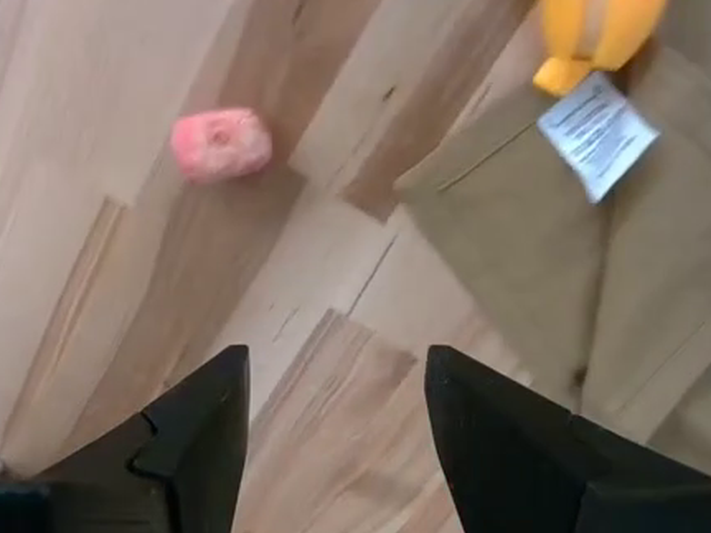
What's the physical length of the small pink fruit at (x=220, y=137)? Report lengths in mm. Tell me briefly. I'd guess 33 mm.
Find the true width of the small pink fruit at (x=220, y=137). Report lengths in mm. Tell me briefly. roughly 22 mm
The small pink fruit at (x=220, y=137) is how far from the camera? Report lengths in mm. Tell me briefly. Roughly 180 mm from the viewpoint.
